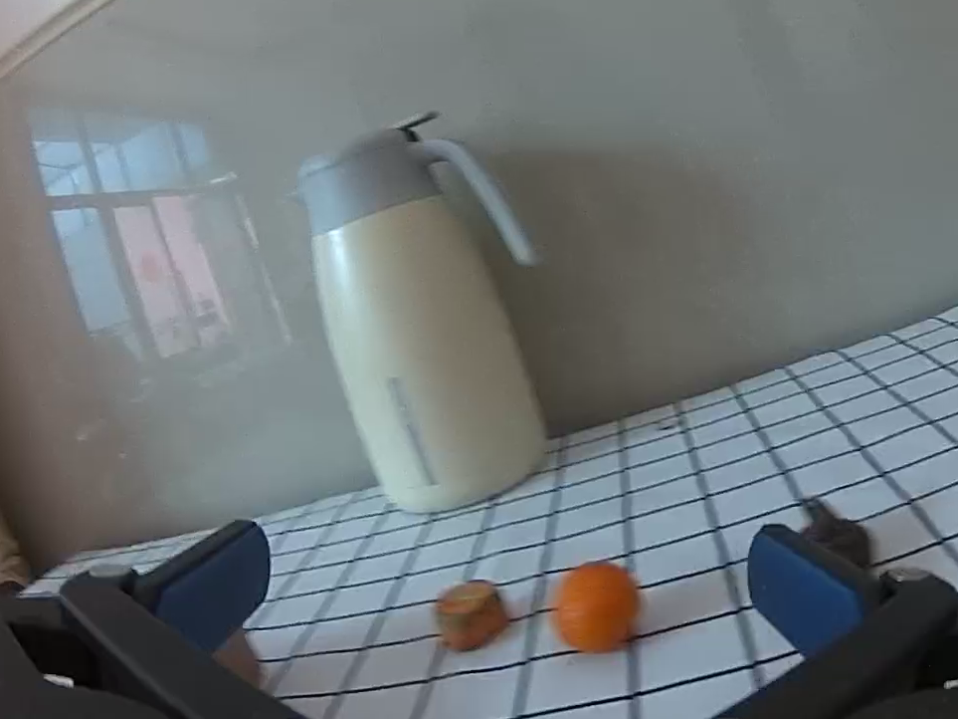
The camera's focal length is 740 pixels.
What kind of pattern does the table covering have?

It has a grid of dark lines on a white background.

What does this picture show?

It shows a robot gripper's view of a tabletop with a tall jug and a few small objects, including a round orange one.

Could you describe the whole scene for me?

A cream-coloured jug with a grey top and a handle stands against a glossy, pale wall on a checked surface. In front of it are a round orange object, a small brownish-orange piece and a dark, purplish-brown object with a stem-like tip. Dark gripper jaws with blue pads reach in from the two lower corners, and a window is reflected in the wall.

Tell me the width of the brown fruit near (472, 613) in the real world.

The span of the brown fruit near (472, 613) from edge to edge is 0.033 metres.

